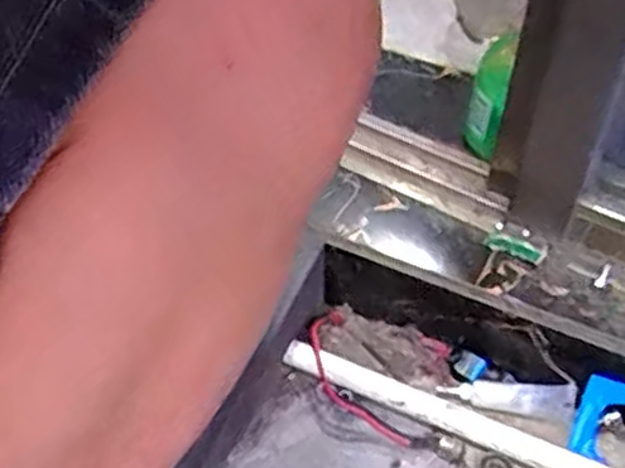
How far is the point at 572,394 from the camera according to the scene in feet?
2.11

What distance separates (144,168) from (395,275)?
0.48m

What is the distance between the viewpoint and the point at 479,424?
62.6 cm

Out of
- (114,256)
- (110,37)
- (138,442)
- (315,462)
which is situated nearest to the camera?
(110,37)

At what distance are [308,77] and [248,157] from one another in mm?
25

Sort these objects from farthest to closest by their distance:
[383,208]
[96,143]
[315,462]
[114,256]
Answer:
[383,208], [315,462], [114,256], [96,143]

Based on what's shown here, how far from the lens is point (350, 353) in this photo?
2.245 feet

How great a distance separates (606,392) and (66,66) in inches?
21.31

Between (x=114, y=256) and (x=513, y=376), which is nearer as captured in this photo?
(x=114, y=256)

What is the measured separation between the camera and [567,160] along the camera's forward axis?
2.089ft

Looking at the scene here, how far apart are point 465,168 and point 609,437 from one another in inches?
9.40

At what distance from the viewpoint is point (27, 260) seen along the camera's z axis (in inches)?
8.55

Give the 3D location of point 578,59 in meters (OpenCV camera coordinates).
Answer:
(0.178, -0.116, 0.582)

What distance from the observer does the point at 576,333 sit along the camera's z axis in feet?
2.02

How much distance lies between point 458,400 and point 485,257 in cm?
11.0

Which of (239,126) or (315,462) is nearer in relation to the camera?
(239,126)

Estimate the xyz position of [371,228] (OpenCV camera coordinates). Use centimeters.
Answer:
(4.6, -0.4, 67.6)

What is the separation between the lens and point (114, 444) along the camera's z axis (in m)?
0.28

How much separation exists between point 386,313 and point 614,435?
189 millimetres

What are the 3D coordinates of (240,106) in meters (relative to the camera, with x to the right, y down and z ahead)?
(-0.017, -0.030, 0.198)

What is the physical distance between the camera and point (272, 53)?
0.19 m

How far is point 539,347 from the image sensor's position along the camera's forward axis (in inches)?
25.19

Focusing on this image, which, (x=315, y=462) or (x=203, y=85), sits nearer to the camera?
(x=203, y=85)
